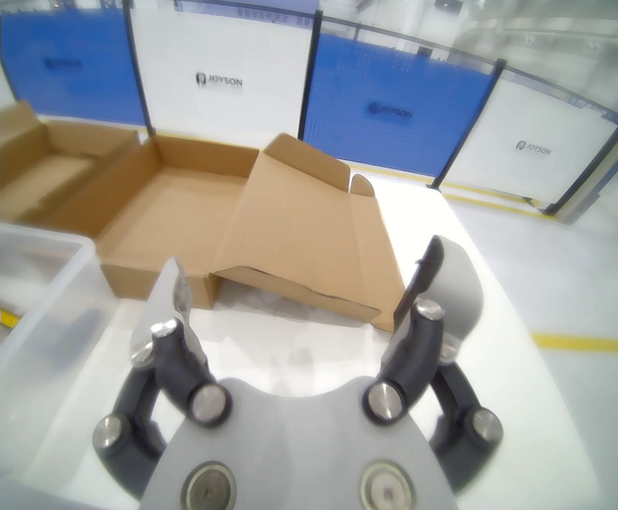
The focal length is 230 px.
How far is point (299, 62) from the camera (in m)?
1.846
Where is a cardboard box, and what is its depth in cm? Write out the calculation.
Pixel: (280, 220)
Opposite edges: (69, 199), (388, 238)
Size in the image = √((388 - 69)² + (238 - 199)²) = 321 px
Real size ≈ 48.9 cm
Depth = focal length · real size / size in the image = 230 · 48.9 / 321 = 35.0 cm
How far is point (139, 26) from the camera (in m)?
1.721
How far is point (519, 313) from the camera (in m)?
1.497
